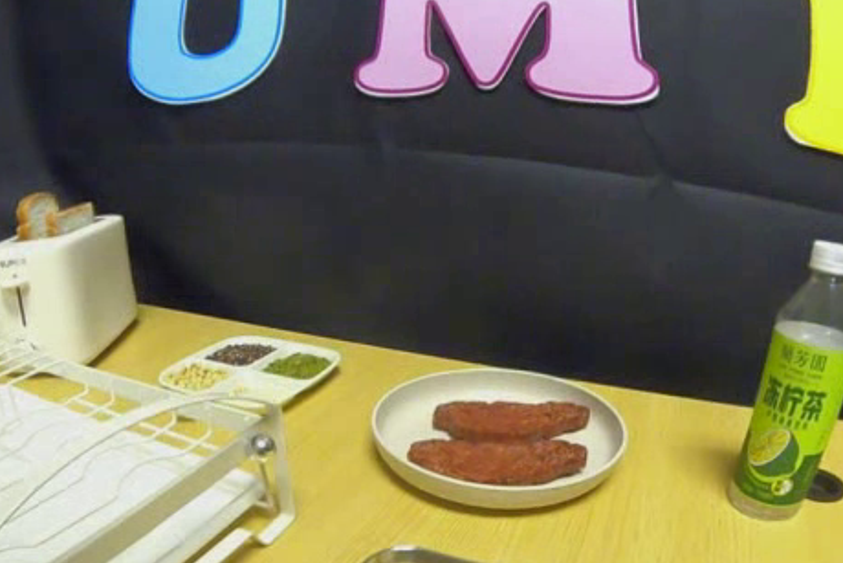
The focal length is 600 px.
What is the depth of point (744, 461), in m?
0.363
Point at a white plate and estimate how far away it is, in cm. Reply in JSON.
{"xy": [464, 386], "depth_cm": 51.9}
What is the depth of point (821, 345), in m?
0.306
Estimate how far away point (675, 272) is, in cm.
59.4
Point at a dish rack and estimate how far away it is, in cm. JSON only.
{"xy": [138, 481], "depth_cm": 37.5}
